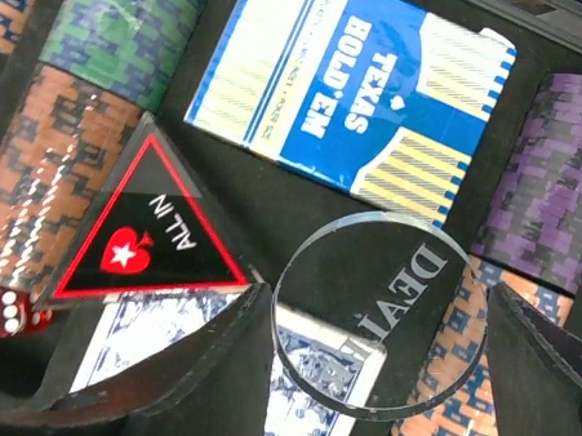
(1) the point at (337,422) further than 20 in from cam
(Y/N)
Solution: N
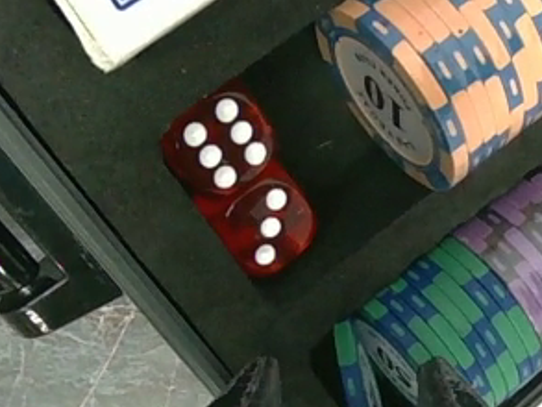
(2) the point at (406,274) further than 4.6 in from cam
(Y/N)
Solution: Y
